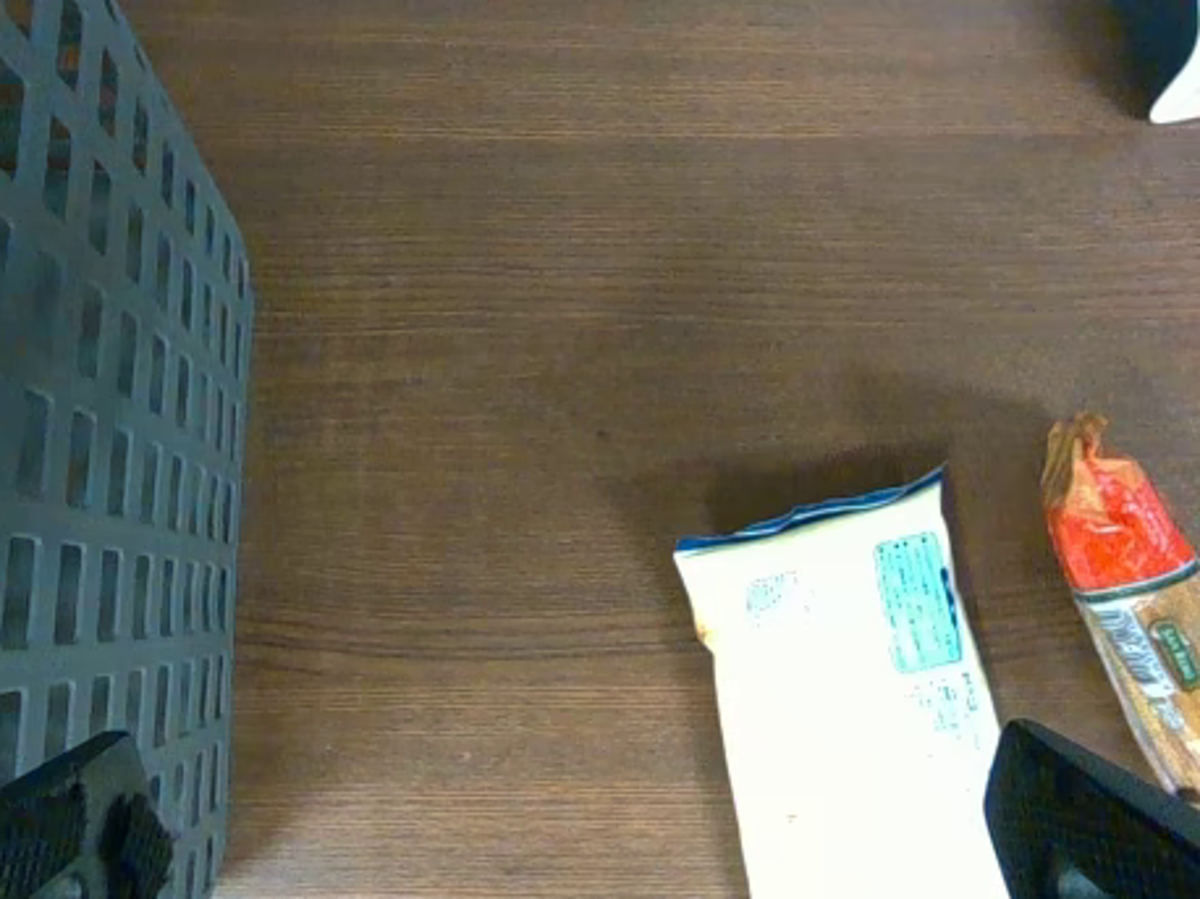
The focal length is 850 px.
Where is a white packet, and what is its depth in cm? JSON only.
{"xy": [829, 619], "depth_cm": 38.1}
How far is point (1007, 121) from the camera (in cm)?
45.6
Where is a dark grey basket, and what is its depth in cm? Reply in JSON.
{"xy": [32, 221], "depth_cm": 21.3}
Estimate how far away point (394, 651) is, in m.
0.411
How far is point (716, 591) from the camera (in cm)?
39.0
